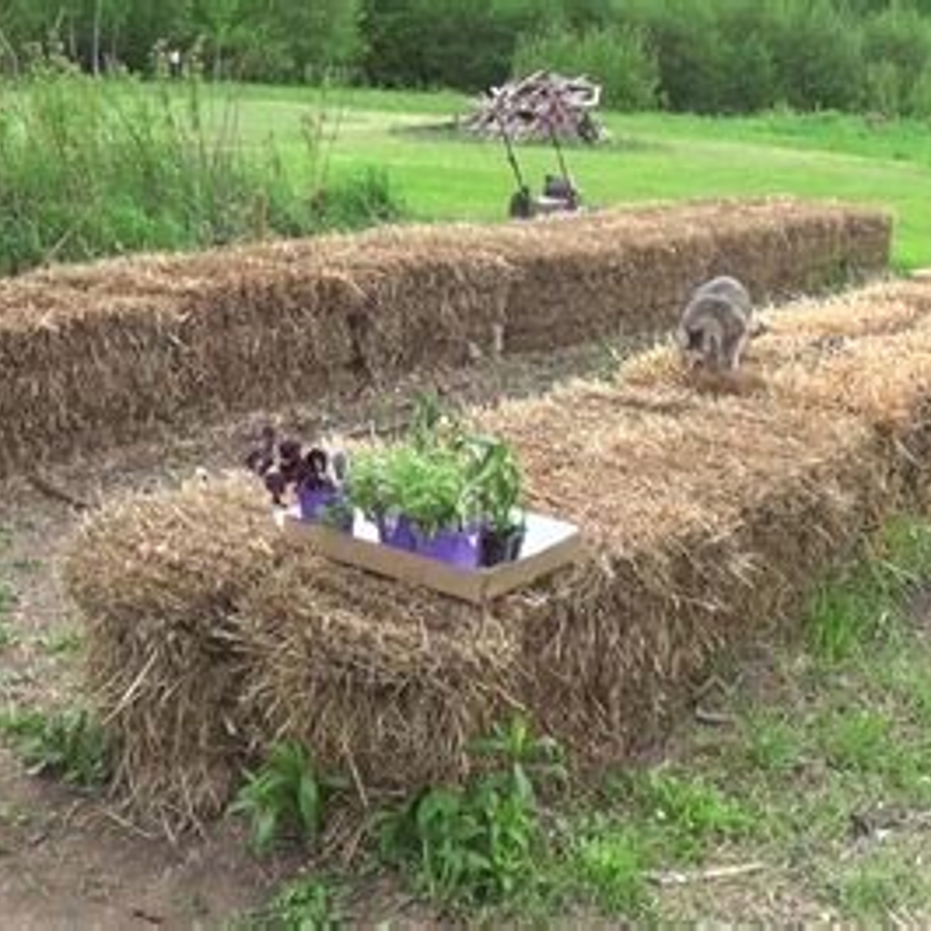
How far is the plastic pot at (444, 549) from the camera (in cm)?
330.1
